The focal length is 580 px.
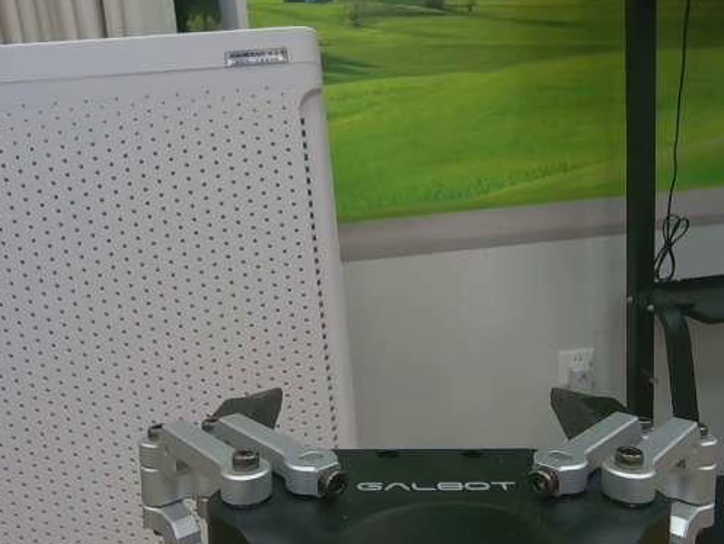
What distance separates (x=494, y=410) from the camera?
1.328 meters

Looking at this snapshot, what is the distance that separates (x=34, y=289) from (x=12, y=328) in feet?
0.188

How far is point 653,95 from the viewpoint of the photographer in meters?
1.064

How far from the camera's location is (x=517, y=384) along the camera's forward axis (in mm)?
1317

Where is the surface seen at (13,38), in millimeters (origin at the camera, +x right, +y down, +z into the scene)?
(-587, -394, 985)

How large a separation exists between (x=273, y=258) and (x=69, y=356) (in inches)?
10.95

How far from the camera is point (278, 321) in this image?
721 millimetres

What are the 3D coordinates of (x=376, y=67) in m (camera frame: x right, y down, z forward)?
(0.030, -0.419, 1.173)

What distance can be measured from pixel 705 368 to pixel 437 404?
0.649m

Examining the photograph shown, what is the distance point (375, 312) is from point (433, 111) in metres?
0.450

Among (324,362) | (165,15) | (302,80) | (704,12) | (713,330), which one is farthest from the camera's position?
(713,330)

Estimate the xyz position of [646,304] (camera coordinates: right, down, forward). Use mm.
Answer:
(564, 64, 1112)

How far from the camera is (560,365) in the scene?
1.309 metres

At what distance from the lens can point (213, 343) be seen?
0.722 meters

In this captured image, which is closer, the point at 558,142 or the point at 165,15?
the point at 165,15

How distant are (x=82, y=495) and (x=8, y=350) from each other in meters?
0.208

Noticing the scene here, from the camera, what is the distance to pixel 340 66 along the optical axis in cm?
117.0

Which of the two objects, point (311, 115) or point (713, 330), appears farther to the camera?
point (713, 330)

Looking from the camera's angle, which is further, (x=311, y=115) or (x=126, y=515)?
(x=126, y=515)

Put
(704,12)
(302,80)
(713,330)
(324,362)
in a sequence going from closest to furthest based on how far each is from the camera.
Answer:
(302,80) < (324,362) < (704,12) < (713,330)

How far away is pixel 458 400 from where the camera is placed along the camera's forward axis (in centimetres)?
132.0

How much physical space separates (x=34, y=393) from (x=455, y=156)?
871 millimetres

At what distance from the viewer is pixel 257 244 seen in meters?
0.701
